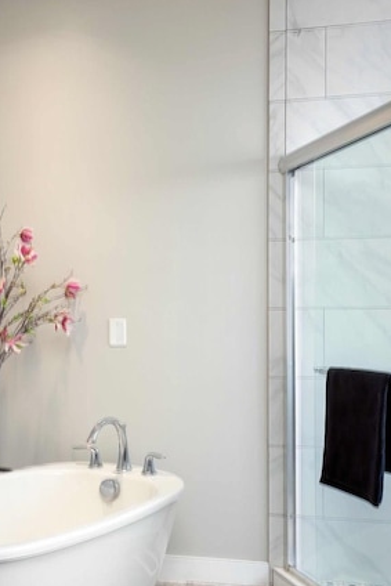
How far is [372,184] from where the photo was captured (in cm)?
228

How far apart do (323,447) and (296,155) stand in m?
1.15

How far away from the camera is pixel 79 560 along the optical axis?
1564 millimetres

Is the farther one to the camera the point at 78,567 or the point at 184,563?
the point at 184,563

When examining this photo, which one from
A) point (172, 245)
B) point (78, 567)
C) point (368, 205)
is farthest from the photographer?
point (172, 245)

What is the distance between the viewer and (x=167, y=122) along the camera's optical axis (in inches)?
110

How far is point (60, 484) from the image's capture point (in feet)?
7.89

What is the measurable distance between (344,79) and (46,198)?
1.37 m

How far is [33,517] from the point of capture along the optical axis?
2337mm

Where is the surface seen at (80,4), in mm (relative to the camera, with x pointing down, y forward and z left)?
(-1252, 2874, 520)

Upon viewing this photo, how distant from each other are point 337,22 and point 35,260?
163 cm

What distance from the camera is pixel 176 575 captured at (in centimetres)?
257

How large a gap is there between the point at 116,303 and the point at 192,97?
942 mm

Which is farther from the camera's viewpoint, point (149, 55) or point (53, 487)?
point (149, 55)

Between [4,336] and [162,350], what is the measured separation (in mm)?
680

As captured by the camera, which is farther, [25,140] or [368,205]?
[25,140]

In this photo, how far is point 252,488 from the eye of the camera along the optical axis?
2.61 metres

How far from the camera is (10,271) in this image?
2.72 meters

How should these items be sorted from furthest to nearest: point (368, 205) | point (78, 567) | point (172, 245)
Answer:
point (172, 245) > point (368, 205) > point (78, 567)

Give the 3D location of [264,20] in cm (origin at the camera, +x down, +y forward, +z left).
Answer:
(-113, 282, -27)

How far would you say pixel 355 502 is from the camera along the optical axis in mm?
2228

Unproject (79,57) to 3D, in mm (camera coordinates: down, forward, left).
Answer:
(-1026, 2854, 527)

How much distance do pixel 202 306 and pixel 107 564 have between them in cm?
127
